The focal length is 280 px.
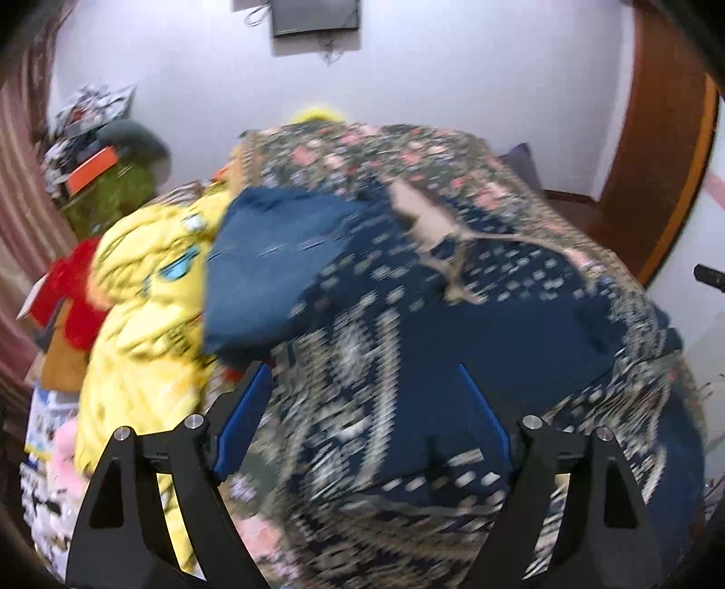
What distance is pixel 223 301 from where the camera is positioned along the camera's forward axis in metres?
0.242

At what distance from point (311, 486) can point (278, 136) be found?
660mm

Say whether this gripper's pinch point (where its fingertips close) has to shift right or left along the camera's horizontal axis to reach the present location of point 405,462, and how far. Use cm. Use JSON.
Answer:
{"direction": "right", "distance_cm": 3.2}

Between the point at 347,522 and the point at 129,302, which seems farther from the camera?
the point at 129,302

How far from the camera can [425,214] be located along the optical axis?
0.389 meters

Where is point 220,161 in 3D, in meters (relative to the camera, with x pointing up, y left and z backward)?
(0.724, 0.797, -1.273)

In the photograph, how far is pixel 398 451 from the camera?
0.613ft

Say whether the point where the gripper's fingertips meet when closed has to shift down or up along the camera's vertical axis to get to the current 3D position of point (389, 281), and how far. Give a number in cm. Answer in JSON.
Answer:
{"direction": "up", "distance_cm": 4.4}

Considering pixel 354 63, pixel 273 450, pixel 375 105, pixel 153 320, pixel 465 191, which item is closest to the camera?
pixel 273 450

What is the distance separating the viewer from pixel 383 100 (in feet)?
3.830

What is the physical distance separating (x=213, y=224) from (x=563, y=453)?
517 mm

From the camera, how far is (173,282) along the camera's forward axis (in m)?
0.320

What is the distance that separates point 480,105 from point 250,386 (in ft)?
5.504

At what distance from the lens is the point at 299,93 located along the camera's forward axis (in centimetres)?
108.9

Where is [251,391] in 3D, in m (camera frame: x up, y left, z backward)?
(-0.035, 0.040, -0.088)

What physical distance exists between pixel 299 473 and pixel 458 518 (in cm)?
13.2

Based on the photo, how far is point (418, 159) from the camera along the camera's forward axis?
23.34 inches

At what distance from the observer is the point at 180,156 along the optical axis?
1.180 metres

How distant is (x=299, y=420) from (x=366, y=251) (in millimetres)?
166

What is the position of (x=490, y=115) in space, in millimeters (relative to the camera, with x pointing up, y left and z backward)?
(1005, -722, -1227)

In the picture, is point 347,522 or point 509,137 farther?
point 509,137

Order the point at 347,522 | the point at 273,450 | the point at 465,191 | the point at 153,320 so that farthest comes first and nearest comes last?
the point at 465,191 → the point at 153,320 → the point at 273,450 → the point at 347,522

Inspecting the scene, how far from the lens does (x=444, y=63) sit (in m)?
1.011

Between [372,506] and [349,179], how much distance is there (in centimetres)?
56.7

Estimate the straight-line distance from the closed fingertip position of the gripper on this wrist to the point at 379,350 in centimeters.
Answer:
10.1

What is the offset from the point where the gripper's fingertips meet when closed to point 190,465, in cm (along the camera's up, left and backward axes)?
(-1.1, 4.5, 7.9)

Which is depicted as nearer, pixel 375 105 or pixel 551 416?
pixel 551 416
